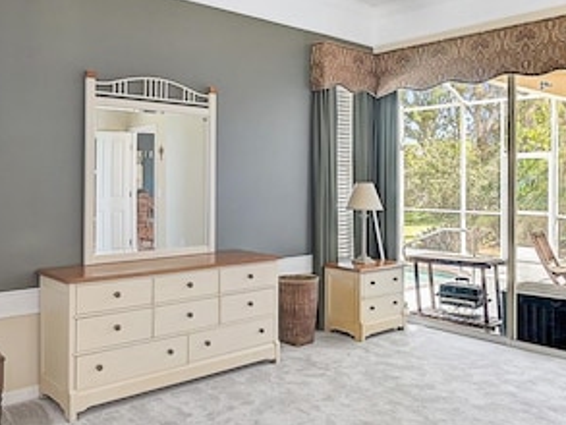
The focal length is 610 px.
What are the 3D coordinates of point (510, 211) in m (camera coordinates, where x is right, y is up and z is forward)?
(1.88, 0.02, 5.07)

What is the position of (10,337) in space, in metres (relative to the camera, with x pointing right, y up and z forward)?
(-1.62, -0.73, 3.65)

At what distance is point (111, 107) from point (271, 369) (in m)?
2.10

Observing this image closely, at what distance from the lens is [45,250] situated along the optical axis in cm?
377

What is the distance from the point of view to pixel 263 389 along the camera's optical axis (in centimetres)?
392

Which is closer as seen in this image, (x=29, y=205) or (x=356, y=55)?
(x=29, y=205)

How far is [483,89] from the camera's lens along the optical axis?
5248 mm

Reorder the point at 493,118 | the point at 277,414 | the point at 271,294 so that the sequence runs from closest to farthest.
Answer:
the point at 277,414, the point at 271,294, the point at 493,118

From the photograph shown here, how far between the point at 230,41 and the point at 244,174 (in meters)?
1.06

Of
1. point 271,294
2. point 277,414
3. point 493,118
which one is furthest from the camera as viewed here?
point 493,118

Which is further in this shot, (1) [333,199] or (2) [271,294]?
(1) [333,199]

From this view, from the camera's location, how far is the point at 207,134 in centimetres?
457

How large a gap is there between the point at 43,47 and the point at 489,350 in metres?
3.91

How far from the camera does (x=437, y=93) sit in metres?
5.55

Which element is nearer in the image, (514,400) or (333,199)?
(514,400)

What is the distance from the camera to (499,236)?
5.17 meters

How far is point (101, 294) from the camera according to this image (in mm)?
3487

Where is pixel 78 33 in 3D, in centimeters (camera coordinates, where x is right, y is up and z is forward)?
(-132, 115, 383)

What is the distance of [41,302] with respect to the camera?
3731 mm

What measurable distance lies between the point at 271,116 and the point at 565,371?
114 inches

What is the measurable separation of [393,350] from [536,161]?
192 centimetres

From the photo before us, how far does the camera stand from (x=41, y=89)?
12.1ft

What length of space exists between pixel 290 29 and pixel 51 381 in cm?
332
